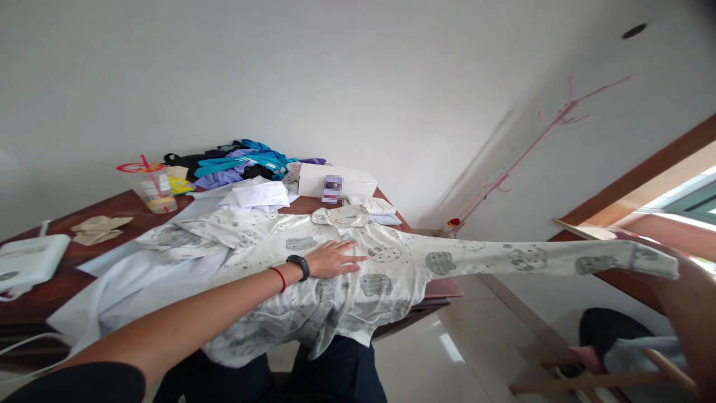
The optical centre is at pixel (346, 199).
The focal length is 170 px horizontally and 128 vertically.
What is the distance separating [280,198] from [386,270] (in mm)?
468

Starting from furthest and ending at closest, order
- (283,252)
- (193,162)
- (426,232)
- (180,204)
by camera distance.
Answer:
1. (426,232)
2. (193,162)
3. (180,204)
4. (283,252)

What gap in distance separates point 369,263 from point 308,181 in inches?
18.40

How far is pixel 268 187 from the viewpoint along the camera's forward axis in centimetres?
64.7

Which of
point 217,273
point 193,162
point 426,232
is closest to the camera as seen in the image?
point 217,273

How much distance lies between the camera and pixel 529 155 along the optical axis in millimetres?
1090

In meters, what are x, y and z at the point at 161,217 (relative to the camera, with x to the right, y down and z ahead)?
(-0.572, 0.075, 0.534)

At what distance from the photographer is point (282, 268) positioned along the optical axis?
13.34 inches

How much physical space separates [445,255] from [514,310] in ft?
4.967

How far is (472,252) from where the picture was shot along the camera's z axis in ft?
1.384

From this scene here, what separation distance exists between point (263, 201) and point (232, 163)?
1.053ft

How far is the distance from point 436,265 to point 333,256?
0.254 metres

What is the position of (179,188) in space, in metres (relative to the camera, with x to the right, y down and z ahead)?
(-0.597, -0.050, 0.617)

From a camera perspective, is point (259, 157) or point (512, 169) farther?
point (512, 169)

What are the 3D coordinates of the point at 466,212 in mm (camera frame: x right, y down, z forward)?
(960, 140, 1382)

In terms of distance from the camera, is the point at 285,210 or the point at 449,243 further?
the point at 285,210

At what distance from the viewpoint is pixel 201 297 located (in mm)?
241

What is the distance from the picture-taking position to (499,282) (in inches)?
50.97

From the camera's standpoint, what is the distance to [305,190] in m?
0.736

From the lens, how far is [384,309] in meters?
0.408

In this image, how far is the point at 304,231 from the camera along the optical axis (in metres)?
0.537

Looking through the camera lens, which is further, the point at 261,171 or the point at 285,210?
the point at 261,171

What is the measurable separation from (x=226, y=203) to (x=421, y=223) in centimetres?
155.9
